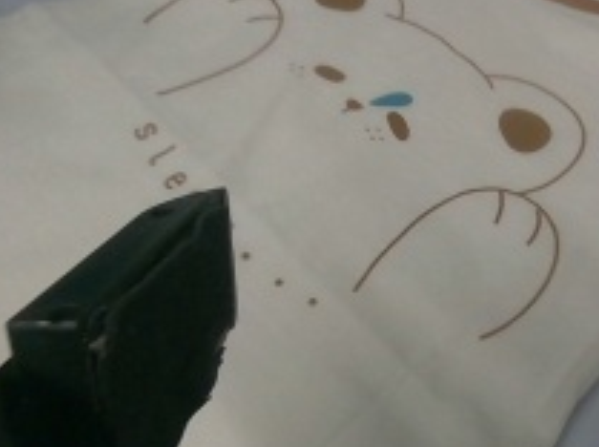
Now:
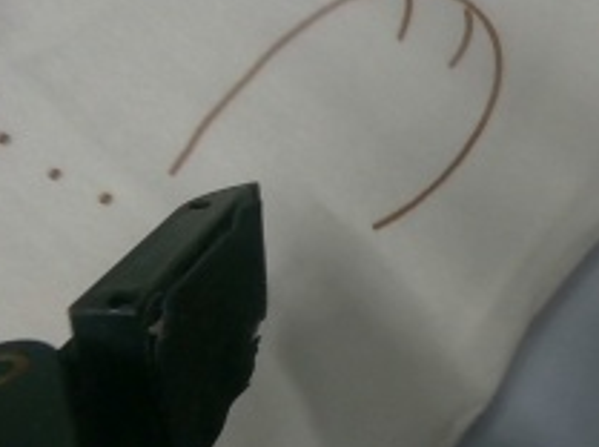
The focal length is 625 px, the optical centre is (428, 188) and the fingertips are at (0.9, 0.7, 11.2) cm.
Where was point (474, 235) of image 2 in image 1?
[541, 349]
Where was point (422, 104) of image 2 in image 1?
[510, 265]
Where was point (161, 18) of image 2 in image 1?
[346, 192]
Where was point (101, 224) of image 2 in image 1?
[311, 319]
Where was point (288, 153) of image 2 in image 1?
[428, 286]
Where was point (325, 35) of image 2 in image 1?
[449, 215]
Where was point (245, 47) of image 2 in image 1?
[399, 216]
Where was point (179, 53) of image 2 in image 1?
[357, 215]
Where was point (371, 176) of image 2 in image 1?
[478, 306]
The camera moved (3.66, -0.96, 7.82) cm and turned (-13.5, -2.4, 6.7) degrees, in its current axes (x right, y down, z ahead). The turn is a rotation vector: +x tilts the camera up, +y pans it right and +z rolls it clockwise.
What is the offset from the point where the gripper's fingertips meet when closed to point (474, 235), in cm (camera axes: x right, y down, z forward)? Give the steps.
Match in image 1: (541, 349)
Lens distortion: small
Without the rotation = (541, 349) rotated by (13.5, 2.4, -6.7) degrees = (574, 184)
Disparity in x = 574 - 474 = 100 px
Pixels from centre = 574 - 428 = 146 px
Depth = (focal length * move right - pixels from centre * move ahead) / disparity = (625 * 3.66 - 146 * 7.82) / 100 = (2287.5 - 1141.72) / 100 = 1145.78 / 100 = 11.5 cm
Right of the camera = (x - centre x) * depth / focal length = (474 - 428) * 11.5 / 625 = 0.8 cm
Down from the camera = (y - centre y) * depth / focal length = (235 - 188) * 11.5 / 625 = 0.9 cm
From the fingertips = (right, down, depth) - fingertips = (0.8, 0.9, 11.5) - (0.9, 0.7, 11.2) = (-0.1, 0.2, 0.3) cm
Between the fingers? yes
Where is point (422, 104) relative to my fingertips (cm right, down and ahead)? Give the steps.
Match in image 1: (510, 265)
Lens distortion: small
Without the rotation = (510, 265) rotated by (13.5, 2.4, -6.7) degrees = (537, 106)
Disparity in x = 537 - 422 = 115 px
Pixels from centre = 537 - 428 = 109 px
Depth = (focal length * move right - pixels from centre * move ahead) / disparity = (625 * 3.66 - 109 * 7.82) / 115 = (2287.5 - 852.38) / 115 = 1435.12 / 115 = 12.5 cm
Right of the camera = (x - centre x) * depth / focal length = (422 - 428) * 12.5 / 625 = -0.1 cm
Down from the camera = (y - centre y) * depth / focal length = (104 - 188) * 12.5 / 625 = -1.7 cm
From the fingertips = (right, down, depth) - fingertips = (-0.1, -1.7, 12.5) - (0.9, 0.7, 11.2) = (-1.0, -2.4, 1.3) cm
Between the fingers? no
